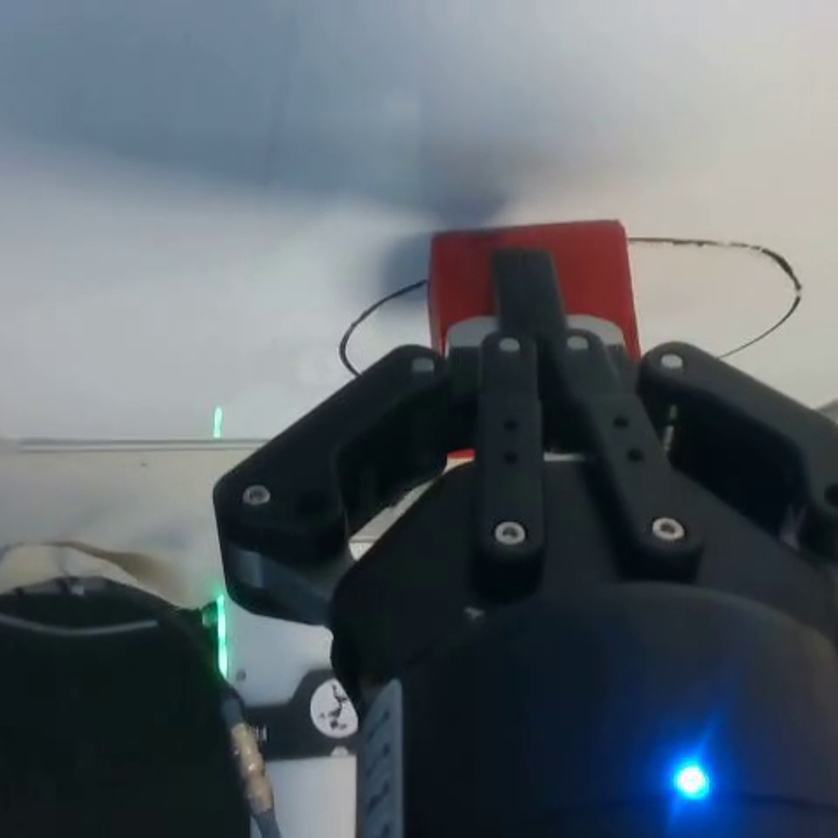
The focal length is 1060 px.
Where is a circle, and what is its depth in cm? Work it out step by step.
Pixel: (334, 716)
Edge pixels: (319, 686), (345, 738)
Size in pixels = √((345 - 319)² + (738 - 686)²) = 58 px
True size ≈ 3.7 cm
Depth = focal length × true size / size in pixels = 1060 × 3.7 / 58 = 67.6 cm
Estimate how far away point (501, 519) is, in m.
0.139
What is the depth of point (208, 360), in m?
0.363
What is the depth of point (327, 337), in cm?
34.8
